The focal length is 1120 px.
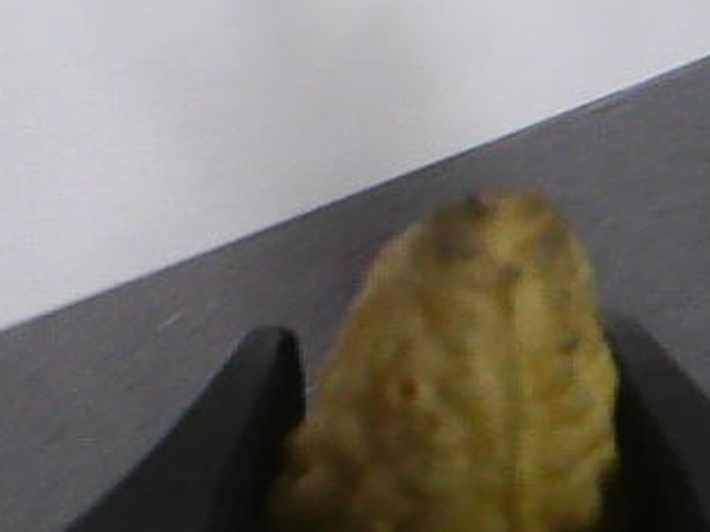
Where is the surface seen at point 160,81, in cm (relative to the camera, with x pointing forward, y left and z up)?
(52.1, 8.9, 8.5)

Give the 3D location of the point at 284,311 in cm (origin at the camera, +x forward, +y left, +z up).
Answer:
(58.9, 3.6, -2.3)

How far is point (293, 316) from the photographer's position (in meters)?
0.586

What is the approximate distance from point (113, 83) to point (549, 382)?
45.0 centimetres

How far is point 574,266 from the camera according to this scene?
99 mm

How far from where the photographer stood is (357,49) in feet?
1.759

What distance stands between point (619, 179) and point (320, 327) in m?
0.172

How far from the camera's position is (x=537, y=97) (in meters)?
0.598

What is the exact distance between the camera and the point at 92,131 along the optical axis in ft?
1.762

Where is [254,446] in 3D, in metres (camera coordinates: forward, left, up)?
(0.097, 0.008, -0.015)

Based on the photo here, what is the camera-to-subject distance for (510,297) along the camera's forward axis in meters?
0.093

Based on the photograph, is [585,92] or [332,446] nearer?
[332,446]

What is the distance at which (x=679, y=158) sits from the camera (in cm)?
57.8

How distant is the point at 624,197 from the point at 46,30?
0.291 m

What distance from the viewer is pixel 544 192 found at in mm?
588

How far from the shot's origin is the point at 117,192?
0.577 meters

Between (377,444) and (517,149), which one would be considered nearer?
(377,444)

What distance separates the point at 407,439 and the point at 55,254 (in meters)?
0.537

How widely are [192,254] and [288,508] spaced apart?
0.550 metres
